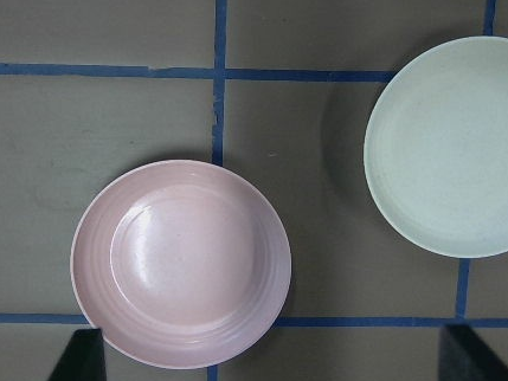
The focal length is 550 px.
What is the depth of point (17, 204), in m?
0.515
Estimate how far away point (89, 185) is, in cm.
51.5
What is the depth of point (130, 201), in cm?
51.1
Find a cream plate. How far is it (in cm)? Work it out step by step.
Pixel: (476, 147)
Opposite edges: (476, 37), (476, 258)
Span in pixels = 258 − 37 = 221 px
Actual span ≈ 20.3 cm
Distance = focal length × actual span ÷ span in pixels = 550 × 20.3 ÷ 221 = 50.5 cm
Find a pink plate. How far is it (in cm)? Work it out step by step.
Pixel: (182, 263)
Opposite edges: (105, 188), (257, 340)
Span in pixels = √((257 − 105)² + (340 − 188)²) = 215 px
Actual span ≈ 20.2 cm
Distance = focal length × actual span ÷ span in pixels = 550 × 20.2 ÷ 215 = 51.7 cm
